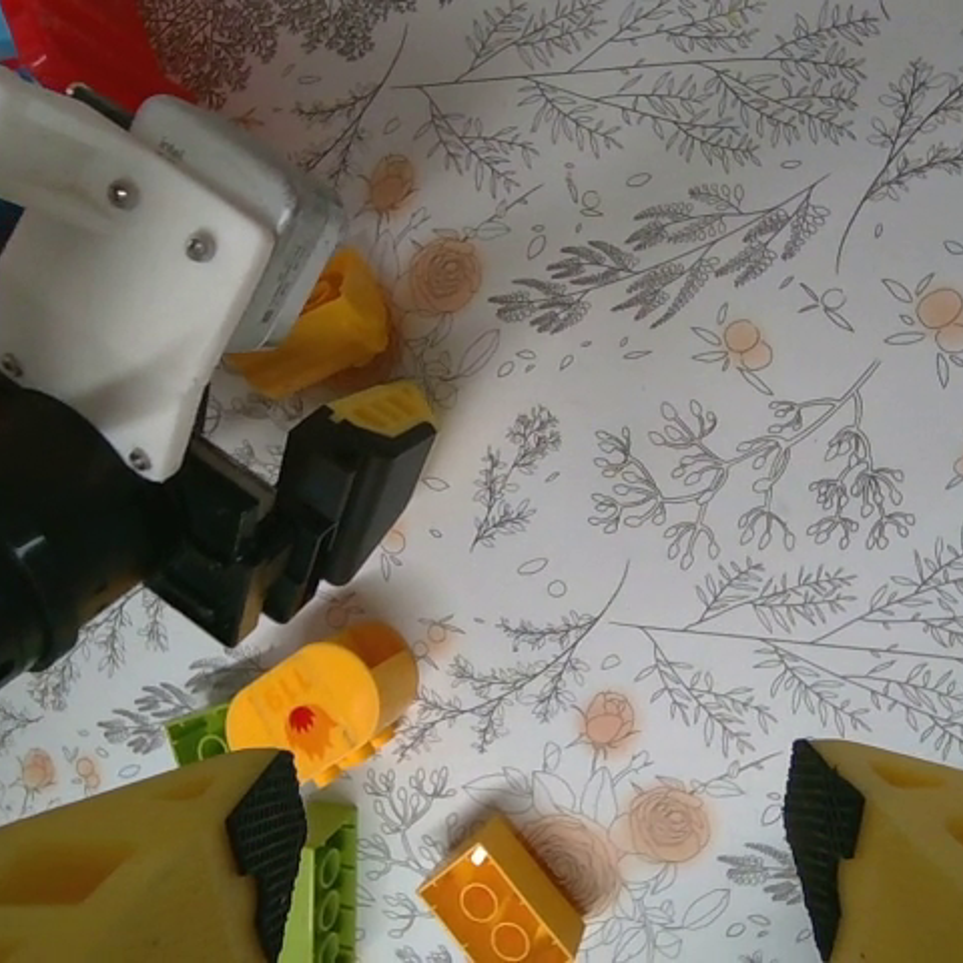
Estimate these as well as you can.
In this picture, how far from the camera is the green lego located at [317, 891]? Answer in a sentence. The depth of the green lego located at [317, 891] is 0.274 m.
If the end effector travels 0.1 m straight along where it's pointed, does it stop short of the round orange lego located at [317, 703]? yes
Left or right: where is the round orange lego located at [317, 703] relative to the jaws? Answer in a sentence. To bring the tool in line with the round orange lego located at [317, 703], nudge it left.
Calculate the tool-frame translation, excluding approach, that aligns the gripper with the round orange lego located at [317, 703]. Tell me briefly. Shift 0.072 m left and 0.105 m down.
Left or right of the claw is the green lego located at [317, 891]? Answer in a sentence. For alignment with the green lego located at [317, 891], the direction of travel is left.
